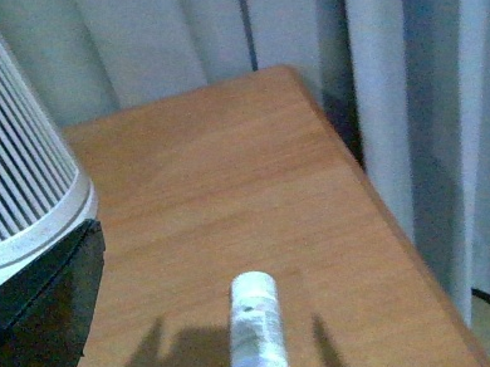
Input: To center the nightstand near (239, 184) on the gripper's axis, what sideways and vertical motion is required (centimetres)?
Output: The gripper should go 2.8 cm to the left and 17.1 cm down.
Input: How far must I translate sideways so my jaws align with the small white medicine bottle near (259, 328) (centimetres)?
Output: About 1.0 cm to the left.
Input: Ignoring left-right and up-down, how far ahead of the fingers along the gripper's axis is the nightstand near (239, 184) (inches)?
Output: 9.8 in ahead.
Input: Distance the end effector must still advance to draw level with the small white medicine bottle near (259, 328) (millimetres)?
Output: Around 96 mm to go.
